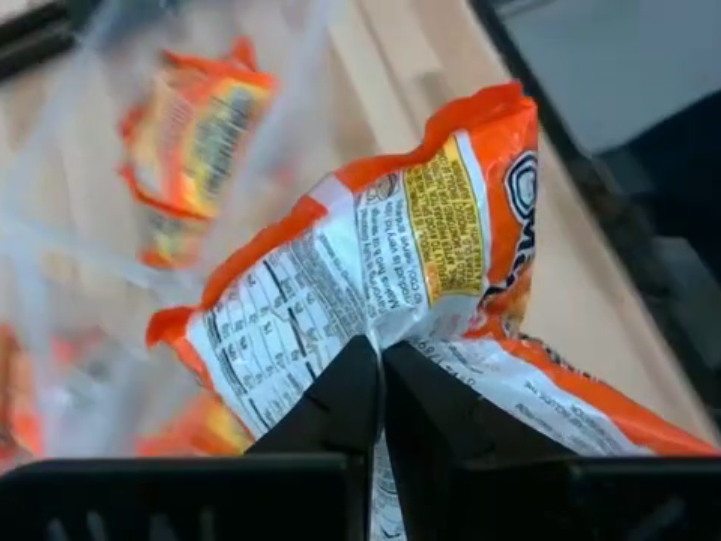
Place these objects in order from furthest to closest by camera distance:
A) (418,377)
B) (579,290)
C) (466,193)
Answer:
(579,290), (466,193), (418,377)

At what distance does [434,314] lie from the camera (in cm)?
10.9

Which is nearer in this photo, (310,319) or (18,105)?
(310,319)

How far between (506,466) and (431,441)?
0.071 ft

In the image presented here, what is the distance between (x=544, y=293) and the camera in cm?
42.4

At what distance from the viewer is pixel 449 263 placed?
10.8cm

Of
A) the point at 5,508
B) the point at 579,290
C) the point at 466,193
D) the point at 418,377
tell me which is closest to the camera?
the point at 5,508

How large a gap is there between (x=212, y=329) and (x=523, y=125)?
87 millimetres

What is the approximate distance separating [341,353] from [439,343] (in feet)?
0.09

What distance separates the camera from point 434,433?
67 mm

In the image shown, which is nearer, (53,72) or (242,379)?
(242,379)

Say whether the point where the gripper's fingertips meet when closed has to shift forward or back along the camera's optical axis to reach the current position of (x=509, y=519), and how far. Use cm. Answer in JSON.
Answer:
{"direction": "back", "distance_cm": 6.3}

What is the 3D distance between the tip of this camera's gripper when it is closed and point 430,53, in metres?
0.46

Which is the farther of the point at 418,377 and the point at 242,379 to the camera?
the point at 242,379

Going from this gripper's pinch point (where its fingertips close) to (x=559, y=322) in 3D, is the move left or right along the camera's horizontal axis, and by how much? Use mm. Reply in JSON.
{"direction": "right", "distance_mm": 162}

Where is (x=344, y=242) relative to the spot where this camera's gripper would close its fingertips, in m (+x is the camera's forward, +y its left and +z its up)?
(0.001, 0.007, 0.026)

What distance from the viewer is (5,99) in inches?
20.83

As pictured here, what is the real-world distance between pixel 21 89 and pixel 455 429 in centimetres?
65.5

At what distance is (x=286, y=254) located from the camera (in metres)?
0.12

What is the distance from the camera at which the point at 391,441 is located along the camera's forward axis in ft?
0.30

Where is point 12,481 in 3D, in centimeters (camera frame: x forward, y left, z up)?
(3.3, 2.5, -1.5)

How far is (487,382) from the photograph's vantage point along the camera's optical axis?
10.5 cm

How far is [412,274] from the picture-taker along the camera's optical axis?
108 mm

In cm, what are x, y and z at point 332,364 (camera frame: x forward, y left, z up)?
(9.0, 0.5, -1.7)

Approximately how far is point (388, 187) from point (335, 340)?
0.04 metres

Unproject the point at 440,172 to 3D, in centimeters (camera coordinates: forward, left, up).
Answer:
(10.8, -1.7, 2.2)

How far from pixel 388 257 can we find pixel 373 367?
29 mm
